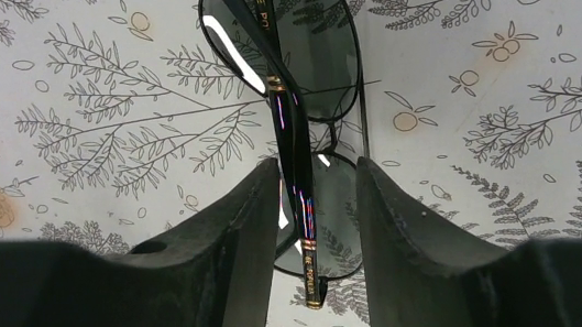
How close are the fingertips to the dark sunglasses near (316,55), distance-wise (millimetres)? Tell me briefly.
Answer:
The gap from the gripper tips to the dark sunglasses near (316,55) is around 41 mm.
